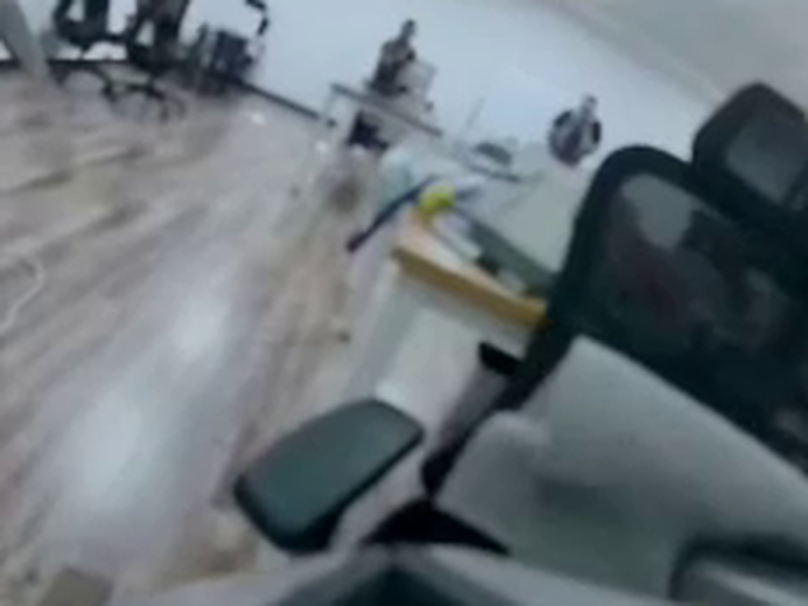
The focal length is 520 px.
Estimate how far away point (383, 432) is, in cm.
51.3
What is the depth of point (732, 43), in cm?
501.8
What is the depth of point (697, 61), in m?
5.89
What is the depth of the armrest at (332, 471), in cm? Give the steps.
Physical span ≈ 8.5 cm
Endpoints: (290, 429), (360, 499)
Span in pixels = √((360 - 290)² + (499 - 429)²) = 99 px
Distance from the camera = focal length · physical span / span in pixels = 520 · 8.5 / 99 = 44.6 cm
